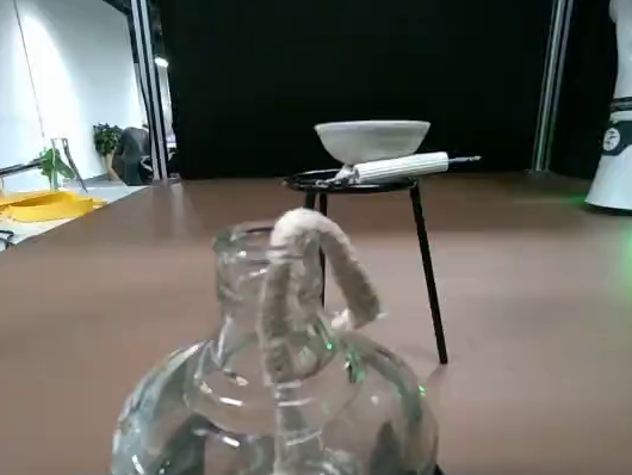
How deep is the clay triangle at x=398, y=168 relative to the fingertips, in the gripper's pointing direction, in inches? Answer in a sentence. The gripper's remaining advance to be level with the clay triangle at x=398, y=168 is 5 inches.
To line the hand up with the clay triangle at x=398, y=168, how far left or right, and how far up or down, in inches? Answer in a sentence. To aim the arm at the clay triangle at x=398, y=168, jog it 2 inches right and 4 inches up.
